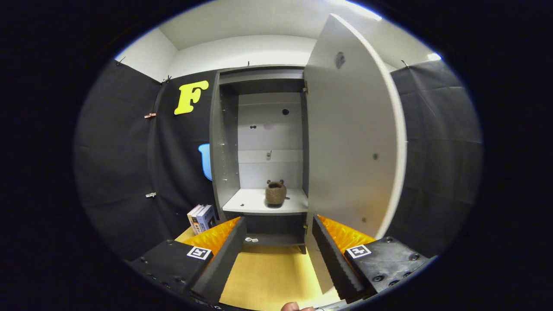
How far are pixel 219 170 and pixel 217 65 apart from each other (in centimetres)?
105.8

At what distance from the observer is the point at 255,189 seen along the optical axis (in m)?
0.723

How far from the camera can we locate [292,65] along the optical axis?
1.437ft

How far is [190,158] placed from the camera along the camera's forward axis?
2.832 feet

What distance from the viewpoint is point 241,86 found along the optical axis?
0.546 metres

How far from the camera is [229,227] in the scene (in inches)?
4.77

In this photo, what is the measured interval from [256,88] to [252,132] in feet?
0.881

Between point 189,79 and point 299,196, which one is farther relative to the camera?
point 189,79

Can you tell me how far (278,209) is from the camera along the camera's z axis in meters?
0.490

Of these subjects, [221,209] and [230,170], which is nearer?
[221,209]

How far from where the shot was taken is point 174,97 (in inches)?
31.79

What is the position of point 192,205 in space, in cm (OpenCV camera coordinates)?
(-65.5, 37.9, 86.8)

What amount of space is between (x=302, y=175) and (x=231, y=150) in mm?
389

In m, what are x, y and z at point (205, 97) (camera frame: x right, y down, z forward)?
(-0.549, -0.538, 0.848)

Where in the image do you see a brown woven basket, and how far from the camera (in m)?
(275, 192), 0.513 m

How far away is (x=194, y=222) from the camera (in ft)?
1.726

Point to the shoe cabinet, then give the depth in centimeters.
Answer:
(261, 142), 73.5 centimeters

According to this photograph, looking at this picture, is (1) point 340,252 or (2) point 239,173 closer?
(1) point 340,252

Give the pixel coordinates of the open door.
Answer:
[350,129]

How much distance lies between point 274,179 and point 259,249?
0.452m
